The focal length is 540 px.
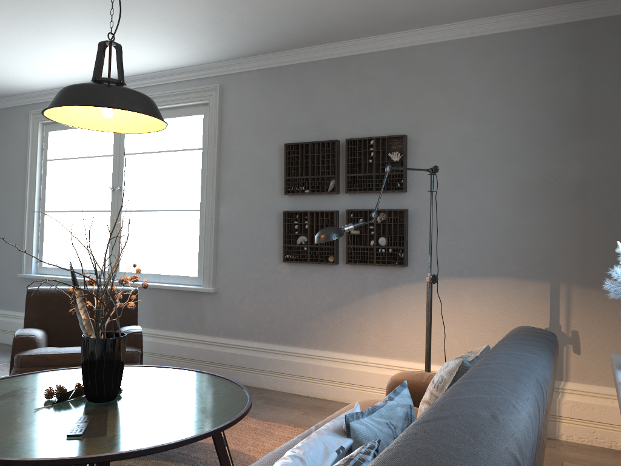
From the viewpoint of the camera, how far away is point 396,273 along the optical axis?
393 cm

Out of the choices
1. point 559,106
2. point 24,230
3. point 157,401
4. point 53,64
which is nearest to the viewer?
point 157,401

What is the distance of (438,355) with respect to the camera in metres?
3.77

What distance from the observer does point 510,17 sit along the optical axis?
3.58 metres

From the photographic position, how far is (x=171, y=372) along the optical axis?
2.76 meters

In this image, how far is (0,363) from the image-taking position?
196 inches

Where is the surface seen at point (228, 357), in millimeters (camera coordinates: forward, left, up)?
(4534, 693, -1075)

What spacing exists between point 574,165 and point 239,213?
2579 millimetres

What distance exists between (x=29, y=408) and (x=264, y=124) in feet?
9.73

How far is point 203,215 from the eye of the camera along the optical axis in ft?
15.8

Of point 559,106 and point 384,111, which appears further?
point 384,111

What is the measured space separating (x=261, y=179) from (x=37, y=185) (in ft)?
9.45

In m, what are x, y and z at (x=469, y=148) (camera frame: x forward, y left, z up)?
(3.73, -1.10, 0.56)

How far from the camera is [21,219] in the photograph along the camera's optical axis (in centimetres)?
594

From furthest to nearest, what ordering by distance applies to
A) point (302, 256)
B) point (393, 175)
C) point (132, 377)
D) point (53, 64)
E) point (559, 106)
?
point (53, 64)
point (302, 256)
point (393, 175)
point (559, 106)
point (132, 377)

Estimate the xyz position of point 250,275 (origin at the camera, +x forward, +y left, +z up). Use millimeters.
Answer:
(4515, 501, -388)

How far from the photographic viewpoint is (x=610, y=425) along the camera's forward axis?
323 cm

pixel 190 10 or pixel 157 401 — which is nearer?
pixel 157 401

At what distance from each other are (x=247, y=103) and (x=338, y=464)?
383 centimetres

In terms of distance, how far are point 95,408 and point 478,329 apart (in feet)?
8.20

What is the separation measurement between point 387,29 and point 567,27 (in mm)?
1185

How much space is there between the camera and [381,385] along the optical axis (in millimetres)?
3901
